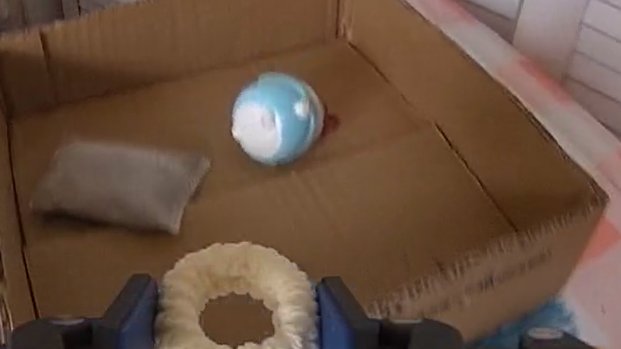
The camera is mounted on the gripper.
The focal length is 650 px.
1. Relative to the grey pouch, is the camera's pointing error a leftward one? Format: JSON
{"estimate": "no"}
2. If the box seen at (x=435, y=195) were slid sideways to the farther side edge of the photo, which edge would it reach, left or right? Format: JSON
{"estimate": "left"}
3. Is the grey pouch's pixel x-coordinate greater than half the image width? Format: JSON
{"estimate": "no"}
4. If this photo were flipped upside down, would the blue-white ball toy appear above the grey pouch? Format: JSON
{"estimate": "no"}
